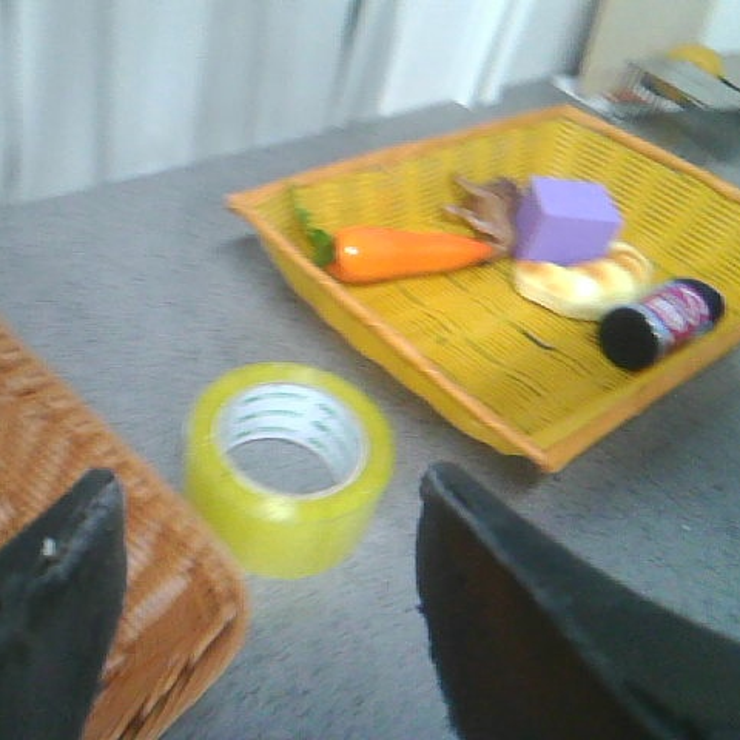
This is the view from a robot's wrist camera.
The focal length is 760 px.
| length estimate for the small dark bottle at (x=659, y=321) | 9.3 centimeters |
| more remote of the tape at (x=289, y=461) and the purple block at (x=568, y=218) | the purple block |
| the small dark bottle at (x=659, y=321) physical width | 4.1 centimeters |
